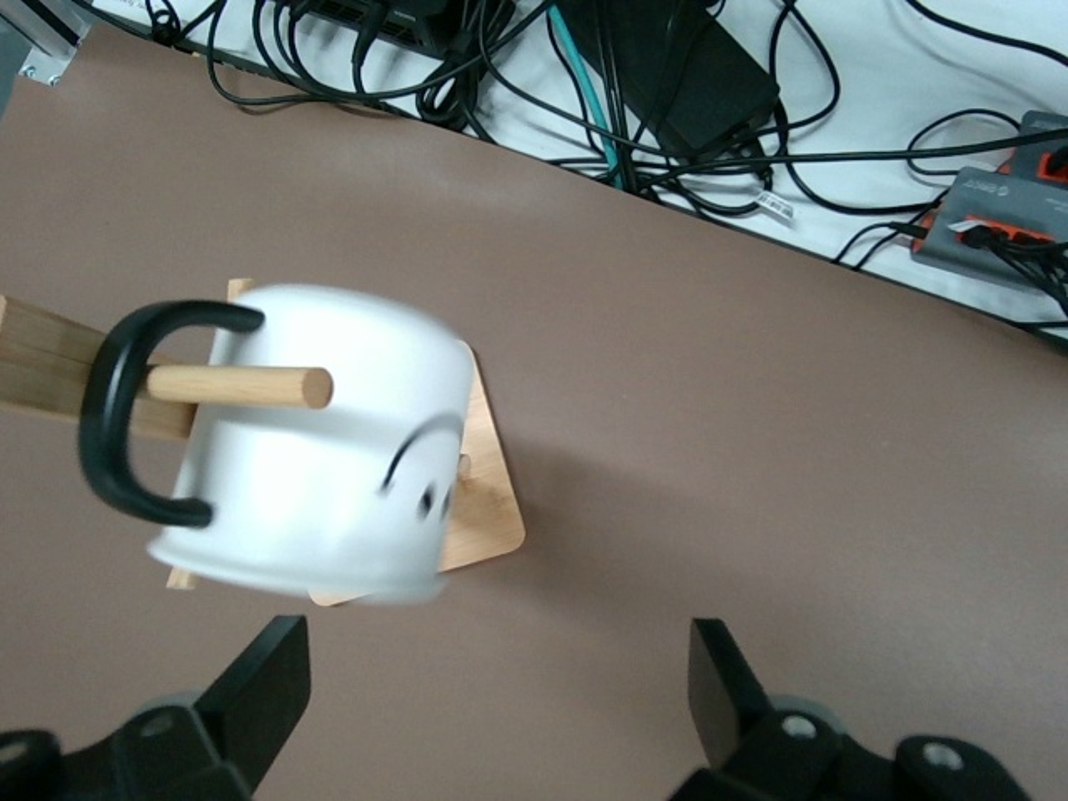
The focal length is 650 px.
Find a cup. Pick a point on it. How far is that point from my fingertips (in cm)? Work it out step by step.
Where the fingertips would meet: pixel (498, 652), depth ~ 16.4 cm
Cup: pixel (327, 499), depth ~ 18.6 cm
Forward = object depth - fingertip depth = 18.6 - 16.4 = 2.2 cm
Right of the fingertips ~ -5.0 cm
Down from the fingertips ~ -3.6 cm
Straight-line distance = sqrt(forward**2 + right**2 + down**2) = sqrt(2.2**2 + (-5.0)**2 + (-3.6)**2) = 6.5 cm
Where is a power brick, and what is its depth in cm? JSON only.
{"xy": [698, 90], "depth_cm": 49.1}
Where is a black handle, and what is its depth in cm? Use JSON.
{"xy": [120, 366], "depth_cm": 16.1}
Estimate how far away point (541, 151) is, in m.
0.527
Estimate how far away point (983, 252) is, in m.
0.451
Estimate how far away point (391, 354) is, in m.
0.197
